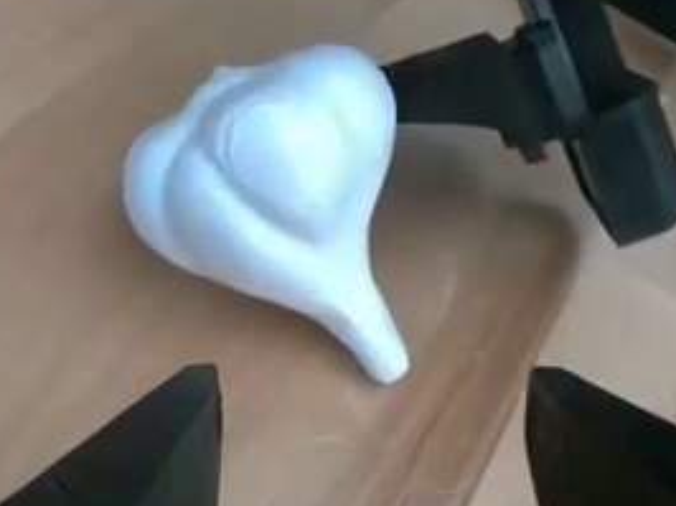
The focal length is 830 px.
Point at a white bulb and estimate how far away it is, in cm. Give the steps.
Position in the image: (257, 171)
Edges: (134, 225), (372, 213)
Apparent size = √((372 − 134)² + (225 − 213)²) = 238 px
Real size ≈ 4.8 cm
Depth = focal length × real size / apparent size = 830 × 4.8 / 238 = 16.7 cm
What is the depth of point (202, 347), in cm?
18.3
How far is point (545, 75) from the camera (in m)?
0.19
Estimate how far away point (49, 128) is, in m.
0.21
